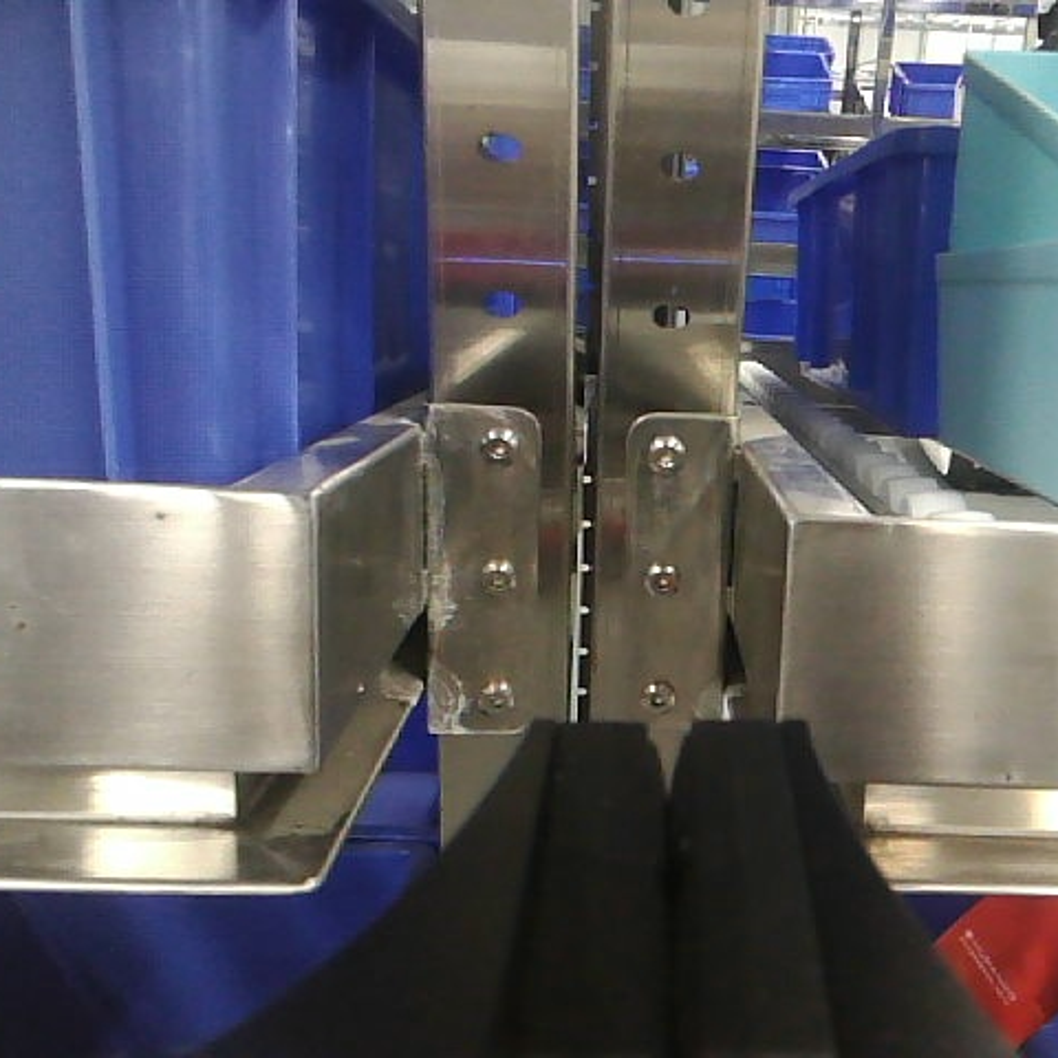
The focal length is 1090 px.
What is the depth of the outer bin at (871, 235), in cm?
67.2
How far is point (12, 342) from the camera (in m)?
0.303
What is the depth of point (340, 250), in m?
0.391
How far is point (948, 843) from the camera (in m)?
0.332
